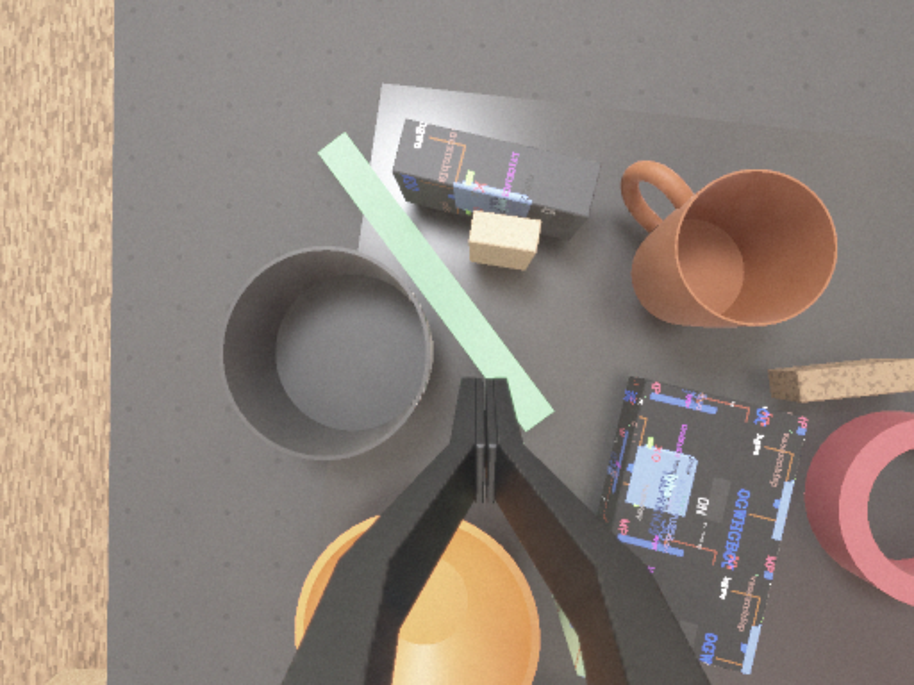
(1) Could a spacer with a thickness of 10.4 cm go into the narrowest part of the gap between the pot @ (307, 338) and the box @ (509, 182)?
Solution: no
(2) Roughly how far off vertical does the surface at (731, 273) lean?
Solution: 90°
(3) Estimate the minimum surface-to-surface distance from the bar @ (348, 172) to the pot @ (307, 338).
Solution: 0.6 cm
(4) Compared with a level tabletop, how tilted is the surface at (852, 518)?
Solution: 0°
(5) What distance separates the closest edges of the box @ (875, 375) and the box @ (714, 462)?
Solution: 0.7 cm
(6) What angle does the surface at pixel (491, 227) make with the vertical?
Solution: 90°
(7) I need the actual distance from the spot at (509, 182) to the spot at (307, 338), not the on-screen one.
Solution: 15.8 cm
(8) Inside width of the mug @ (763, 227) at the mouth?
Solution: 7.2 cm
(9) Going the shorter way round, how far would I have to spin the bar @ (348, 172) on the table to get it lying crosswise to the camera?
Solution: 53°
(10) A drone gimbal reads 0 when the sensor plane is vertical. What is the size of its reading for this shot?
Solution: 87°
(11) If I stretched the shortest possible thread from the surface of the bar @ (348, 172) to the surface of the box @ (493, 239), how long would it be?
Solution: 1.5 cm
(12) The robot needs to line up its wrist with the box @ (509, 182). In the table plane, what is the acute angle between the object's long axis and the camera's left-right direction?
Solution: 14°
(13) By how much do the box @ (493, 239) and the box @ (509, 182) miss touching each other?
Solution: 0.9 cm
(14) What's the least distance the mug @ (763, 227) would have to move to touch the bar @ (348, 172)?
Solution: 8.4 cm
